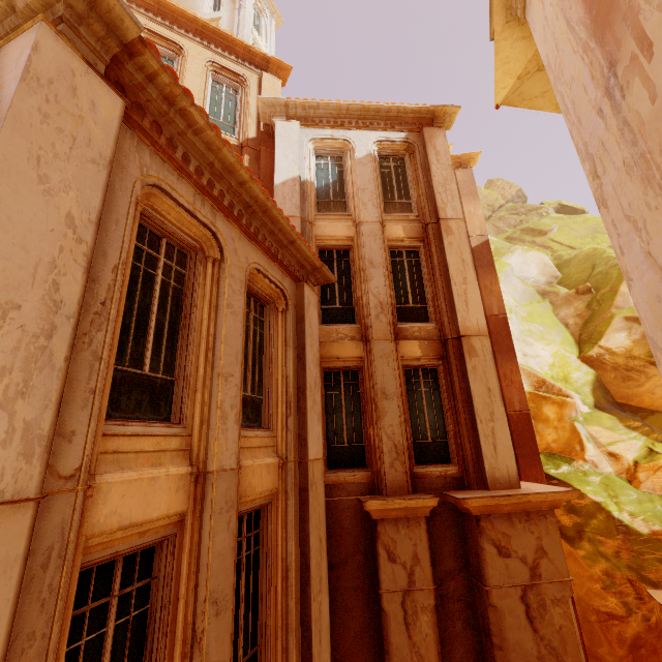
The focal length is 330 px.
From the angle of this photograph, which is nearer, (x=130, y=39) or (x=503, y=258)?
(x=130, y=39)

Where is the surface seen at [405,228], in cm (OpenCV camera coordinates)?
(239, -329, 1057)

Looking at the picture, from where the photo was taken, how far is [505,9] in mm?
9117

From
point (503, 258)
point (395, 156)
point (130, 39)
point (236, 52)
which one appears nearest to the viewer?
point (130, 39)

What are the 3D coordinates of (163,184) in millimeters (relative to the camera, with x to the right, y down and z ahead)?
(-2143, -1878, 4246)

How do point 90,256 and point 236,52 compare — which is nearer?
point 90,256

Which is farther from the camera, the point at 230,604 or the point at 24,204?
the point at 230,604

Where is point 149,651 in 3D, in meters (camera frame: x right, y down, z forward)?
(-1.93, 3.41, 3.53)

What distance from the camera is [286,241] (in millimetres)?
6914

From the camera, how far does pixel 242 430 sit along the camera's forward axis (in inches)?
214

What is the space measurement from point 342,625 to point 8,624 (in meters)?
7.06

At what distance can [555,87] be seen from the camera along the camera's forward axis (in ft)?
25.3

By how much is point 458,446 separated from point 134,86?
9.23 meters

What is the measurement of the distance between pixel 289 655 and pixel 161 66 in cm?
840

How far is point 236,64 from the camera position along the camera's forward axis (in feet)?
41.8

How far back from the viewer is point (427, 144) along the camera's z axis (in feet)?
37.2

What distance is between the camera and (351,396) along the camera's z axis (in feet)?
29.3

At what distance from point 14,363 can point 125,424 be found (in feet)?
4.71

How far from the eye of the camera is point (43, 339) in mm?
2504

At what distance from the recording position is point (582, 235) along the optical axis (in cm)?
2961

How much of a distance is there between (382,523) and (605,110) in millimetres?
9082

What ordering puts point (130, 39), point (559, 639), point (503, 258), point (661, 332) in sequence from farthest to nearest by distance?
point (503, 258)
point (559, 639)
point (661, 332)
point (130, 39)

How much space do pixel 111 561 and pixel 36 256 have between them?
301 cm
